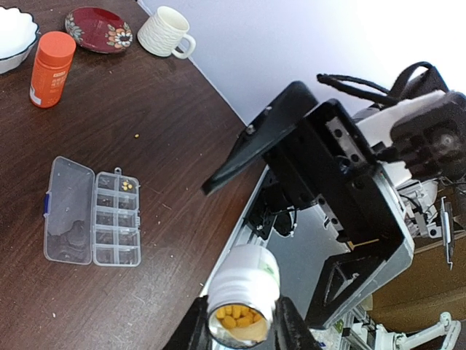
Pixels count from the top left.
Plotting raw top-origin pixel (x, y) centers on a standard y-up chart, which point sits nearer the chart's top, the orange bottle located at (57, 47) or the lid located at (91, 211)? Answer in JSON.
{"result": "the lid"}
Imagine wiping the image blank with a sideways stroke beginning at the right border. Does the lid vanish ahead of the centre point? Answer in JSON.
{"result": "no"}
Reading the photo left to right like a line of English text, do you come to the blue rectangular latch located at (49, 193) after or before the photo's centre? Answer in JSON.
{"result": "before"}
Which way must the camera pan, left or right, for the blue rectangular latch to leave the frame without ever passing the middle? Answer in JSON.
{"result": "right"}
